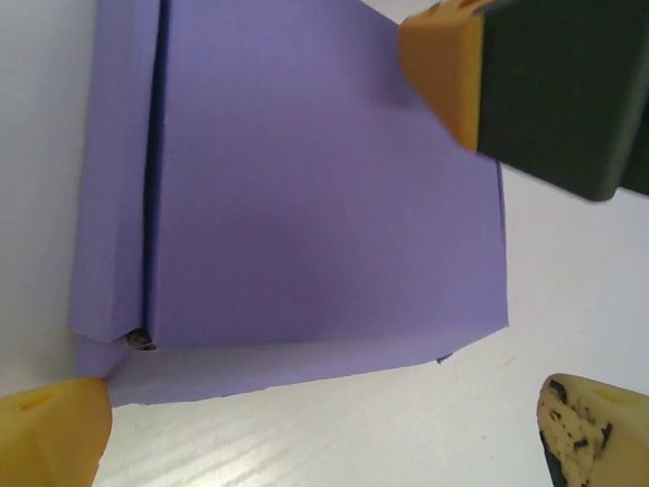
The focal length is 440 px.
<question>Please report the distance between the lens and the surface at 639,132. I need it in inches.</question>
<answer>The surface at 639,132 sits about 4.2 in away.</answer>
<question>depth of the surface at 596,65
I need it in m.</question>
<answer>I'd say 0.099 m.</answer>
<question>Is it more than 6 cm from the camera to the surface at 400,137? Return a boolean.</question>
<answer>true</answer>
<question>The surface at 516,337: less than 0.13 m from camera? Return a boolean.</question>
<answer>false</answer>
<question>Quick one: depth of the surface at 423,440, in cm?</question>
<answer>Estimated at 20.5 cm.</answer>
